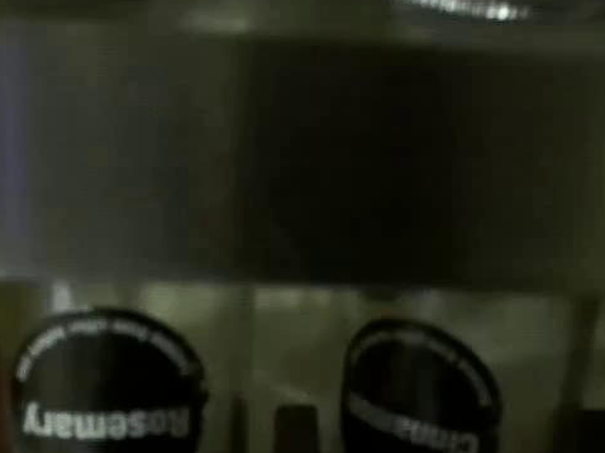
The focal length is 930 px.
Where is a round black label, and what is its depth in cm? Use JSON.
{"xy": [109, 389], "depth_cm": 12.7}
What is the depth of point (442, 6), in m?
0.14
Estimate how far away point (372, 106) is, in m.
0.09
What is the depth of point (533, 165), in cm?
9.5
